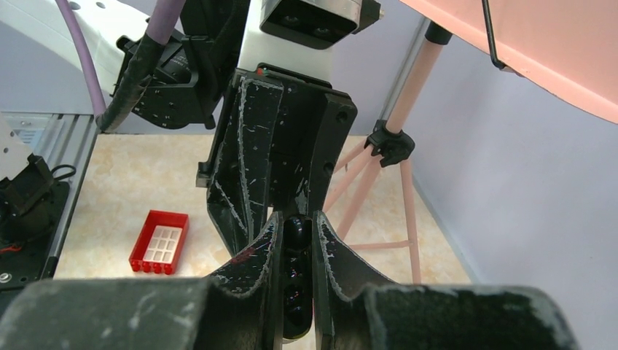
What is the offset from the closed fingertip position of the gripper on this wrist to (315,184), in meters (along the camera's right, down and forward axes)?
(0.008, -0.016, 0.041)

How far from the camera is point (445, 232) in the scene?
2.260 feet

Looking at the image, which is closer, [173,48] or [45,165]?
[173,48]

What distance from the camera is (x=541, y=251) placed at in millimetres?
516

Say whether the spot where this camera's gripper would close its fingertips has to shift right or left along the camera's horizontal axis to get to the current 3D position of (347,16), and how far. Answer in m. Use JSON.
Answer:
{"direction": "right", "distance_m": 0.022}

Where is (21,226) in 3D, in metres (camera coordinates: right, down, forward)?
(-0.416, 0.071, 0.451)

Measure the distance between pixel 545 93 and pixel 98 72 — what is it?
61.5 centimetres

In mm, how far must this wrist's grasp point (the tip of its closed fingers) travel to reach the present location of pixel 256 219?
35

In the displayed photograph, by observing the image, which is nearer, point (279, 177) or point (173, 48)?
point (279, 177)

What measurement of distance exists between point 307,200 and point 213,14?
15.2 cm

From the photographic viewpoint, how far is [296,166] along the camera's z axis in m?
0.207

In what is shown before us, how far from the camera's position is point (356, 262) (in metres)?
0.088

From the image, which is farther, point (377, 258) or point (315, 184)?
point (377, 258)

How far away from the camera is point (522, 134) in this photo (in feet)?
1.794

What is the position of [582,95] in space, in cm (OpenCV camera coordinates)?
(12.9, -3.9, 14.6)

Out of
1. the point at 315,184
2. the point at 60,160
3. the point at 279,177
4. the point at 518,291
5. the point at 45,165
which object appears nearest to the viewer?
the point at 518,291

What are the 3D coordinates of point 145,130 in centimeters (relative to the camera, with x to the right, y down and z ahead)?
(-38.5, -10.9, 73.6)

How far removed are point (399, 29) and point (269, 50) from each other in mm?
661

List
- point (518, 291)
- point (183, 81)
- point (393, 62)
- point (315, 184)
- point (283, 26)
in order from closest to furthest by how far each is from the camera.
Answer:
point (518, 291)
point (283, 26)
point (315, 184)
point (183, 81)
point (393, 62)

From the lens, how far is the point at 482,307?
32 millimetres

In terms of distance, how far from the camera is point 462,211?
0.673 m

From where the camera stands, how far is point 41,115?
2.185 ft

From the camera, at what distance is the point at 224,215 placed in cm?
19.9

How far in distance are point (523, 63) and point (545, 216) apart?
45.4 cm

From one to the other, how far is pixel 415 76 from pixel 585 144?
325 mm

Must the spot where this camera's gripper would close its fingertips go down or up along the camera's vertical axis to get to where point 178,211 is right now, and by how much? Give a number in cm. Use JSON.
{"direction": "down", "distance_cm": 4.2}

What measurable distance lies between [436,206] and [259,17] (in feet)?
2.219
